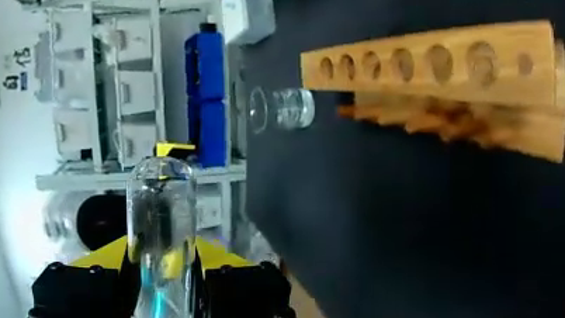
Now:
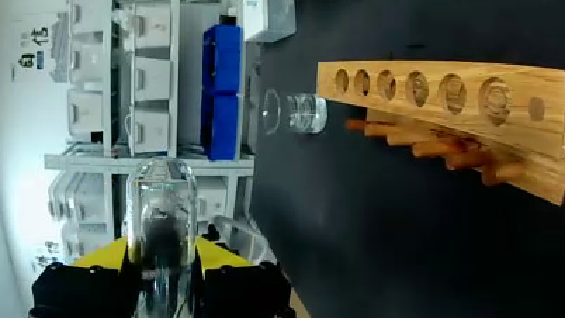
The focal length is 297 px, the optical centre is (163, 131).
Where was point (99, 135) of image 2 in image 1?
[88, 153]
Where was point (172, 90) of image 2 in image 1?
[157, 102]
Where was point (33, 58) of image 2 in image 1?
[17, 79]
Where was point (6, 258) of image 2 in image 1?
[7, 284]
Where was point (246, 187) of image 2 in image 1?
[240, 192]
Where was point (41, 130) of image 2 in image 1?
[30, 152]
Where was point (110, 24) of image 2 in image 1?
[91, 40]
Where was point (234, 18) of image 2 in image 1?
[214, 25]
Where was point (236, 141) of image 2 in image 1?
[226, 147]
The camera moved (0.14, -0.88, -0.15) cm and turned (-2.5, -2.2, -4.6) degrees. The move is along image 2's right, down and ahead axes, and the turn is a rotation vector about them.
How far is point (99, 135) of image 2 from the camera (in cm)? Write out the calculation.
Same point in image 1: (88, 153)
Lens distortion: small
With the camera's turn undone = (88, 153) rotated by (2.5, 2.2, 4.6) degrees = (99, 134)
Shift in y = 134 - 135 = -1 px, too small to triangulate
Estimated depth ≈ 214.8 cm
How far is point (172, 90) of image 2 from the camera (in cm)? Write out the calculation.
Same point in image 1: (157, 102)
Lens distortion: small
With the camera's turn undone = (157, 102) rotated by (2.5, 2.2, 4.6) degrees = (171, 89)
Shift in x = 171 - 172 = -1 px, too small to triangulate
Estimated depth ≈ 178.4 cm
